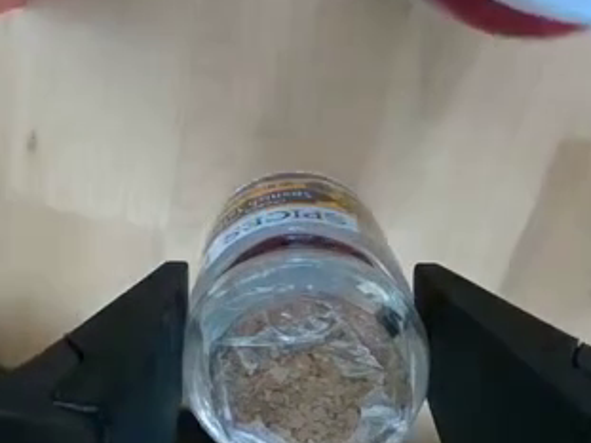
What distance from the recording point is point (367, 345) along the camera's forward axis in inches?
3.42

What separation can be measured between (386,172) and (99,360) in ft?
0.36

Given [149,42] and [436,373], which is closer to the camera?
[436,373]

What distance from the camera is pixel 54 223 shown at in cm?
16.7

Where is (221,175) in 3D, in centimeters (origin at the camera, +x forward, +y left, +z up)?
(16.3, 2.0, 1.2)

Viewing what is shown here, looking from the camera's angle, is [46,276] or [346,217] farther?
[46,276]

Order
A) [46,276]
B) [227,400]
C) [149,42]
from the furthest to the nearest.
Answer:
1. [46,276]
2. [149,42]
3. [227,400]

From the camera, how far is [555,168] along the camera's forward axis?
0.16 metres

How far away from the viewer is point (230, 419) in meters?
0.09

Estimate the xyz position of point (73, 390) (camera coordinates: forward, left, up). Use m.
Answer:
(0.062, 0.023, -0.017)

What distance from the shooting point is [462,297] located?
0.09 metres

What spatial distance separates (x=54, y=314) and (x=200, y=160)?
0.219 feet

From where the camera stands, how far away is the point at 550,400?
0.223 feet

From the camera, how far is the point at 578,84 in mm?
155

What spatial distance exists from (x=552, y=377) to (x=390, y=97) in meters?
0.10

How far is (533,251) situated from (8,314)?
0.15m

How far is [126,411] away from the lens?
0.220 feet

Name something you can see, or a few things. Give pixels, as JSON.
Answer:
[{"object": "small clear spice jar", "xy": [297, 333]}]
